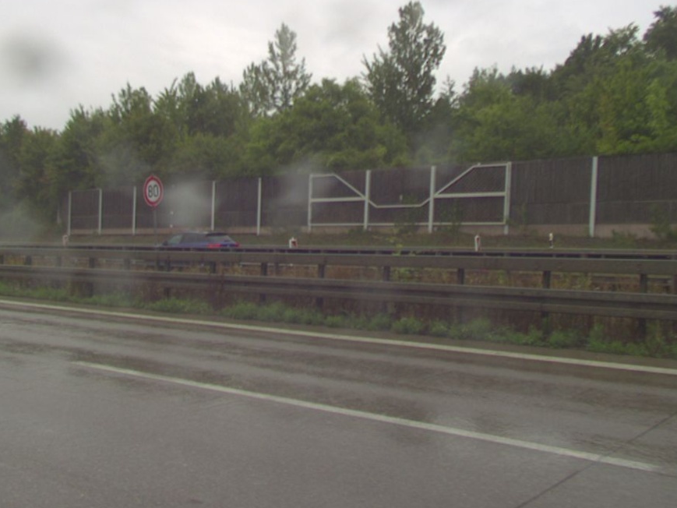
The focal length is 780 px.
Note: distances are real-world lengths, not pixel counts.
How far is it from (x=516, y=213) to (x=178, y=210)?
23656 millimetres

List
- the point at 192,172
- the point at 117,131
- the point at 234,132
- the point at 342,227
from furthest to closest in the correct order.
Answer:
the point at 234,132, the point at 117,131, the point at 192,172, the point at 342,227

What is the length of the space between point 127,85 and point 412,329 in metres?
50.8

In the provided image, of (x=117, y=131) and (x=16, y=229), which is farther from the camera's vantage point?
(x=16, y=229)

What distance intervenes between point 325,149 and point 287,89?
23.4 metres

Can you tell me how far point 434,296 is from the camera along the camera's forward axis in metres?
11.8

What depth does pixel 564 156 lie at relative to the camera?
36875 millimetres

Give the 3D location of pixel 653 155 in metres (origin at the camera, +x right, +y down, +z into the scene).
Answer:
(13.13, -4.06, 34.16)

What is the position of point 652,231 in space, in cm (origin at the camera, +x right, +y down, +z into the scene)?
(1292, -94, 3376)

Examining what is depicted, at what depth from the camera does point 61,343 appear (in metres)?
10.2

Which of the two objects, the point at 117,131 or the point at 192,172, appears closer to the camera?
the point at 192,172

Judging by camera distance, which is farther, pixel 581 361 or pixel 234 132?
pixel 234 132

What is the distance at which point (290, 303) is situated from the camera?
14286 mm

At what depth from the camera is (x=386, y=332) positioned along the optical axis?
11.8 m

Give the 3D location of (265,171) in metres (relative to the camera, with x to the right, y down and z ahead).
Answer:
(-4.62, -4.96, 47.86)

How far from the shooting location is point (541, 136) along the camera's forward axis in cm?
3630

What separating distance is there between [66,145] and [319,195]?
2705cm

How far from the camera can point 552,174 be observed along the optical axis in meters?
36.6

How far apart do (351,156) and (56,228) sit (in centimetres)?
2876

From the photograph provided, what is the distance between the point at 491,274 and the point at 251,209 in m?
35.3

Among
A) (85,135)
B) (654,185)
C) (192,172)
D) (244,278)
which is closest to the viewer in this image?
(244,278)

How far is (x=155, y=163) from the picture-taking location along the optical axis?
53894 millimetres

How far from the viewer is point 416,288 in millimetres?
11882
